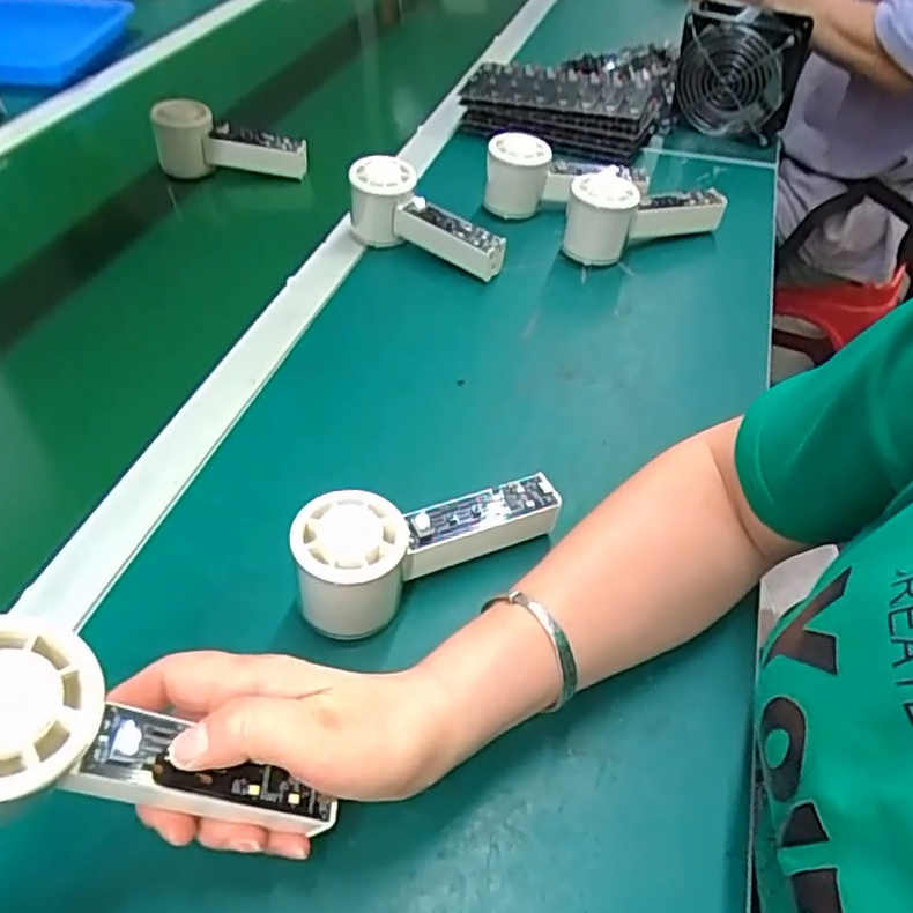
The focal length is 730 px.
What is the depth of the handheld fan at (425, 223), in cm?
62.1
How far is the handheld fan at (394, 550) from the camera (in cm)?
39.8
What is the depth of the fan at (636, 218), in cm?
64.9
